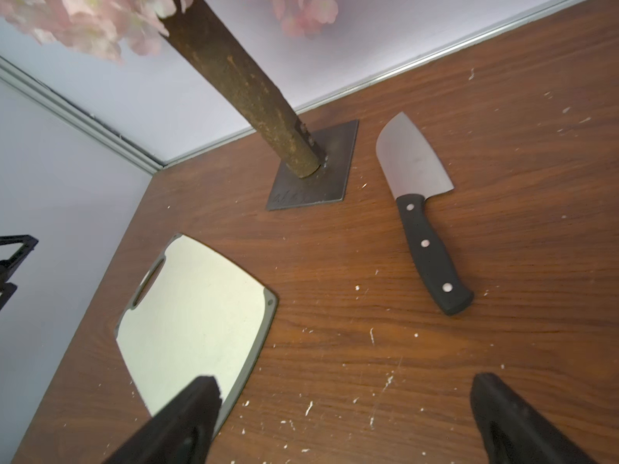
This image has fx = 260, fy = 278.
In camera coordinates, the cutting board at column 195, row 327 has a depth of 0.392 m.
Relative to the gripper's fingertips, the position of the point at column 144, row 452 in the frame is lower.
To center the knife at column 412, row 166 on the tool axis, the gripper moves 0.095 m right and 0.010 m up.
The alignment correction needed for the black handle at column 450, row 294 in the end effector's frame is 0.100 m right and 0.060 m down.
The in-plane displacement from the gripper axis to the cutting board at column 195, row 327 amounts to 0.215 m left and 0.206 m down.
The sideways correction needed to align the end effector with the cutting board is 0.215 m left.
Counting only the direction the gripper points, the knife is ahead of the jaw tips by 0.271 m.
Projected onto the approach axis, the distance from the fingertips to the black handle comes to 0.123 m.
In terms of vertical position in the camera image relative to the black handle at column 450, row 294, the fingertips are further down.
